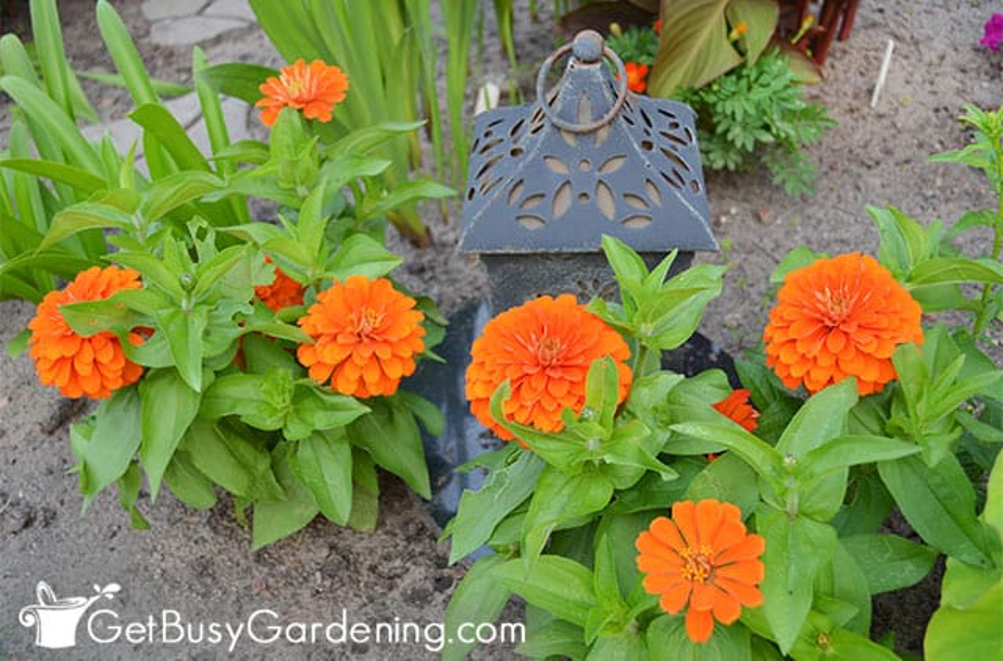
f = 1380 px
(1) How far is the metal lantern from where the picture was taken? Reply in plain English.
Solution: Approximately 0.770 metres.
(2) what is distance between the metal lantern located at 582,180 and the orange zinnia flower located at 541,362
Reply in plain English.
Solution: Estimated: 0.134 metres.
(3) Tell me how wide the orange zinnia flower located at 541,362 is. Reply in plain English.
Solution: Just about 0.079 metres.
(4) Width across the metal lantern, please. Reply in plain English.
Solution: Roughly 0.143 metres.
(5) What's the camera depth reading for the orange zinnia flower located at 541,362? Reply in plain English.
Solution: 0.684 metres from the camera.
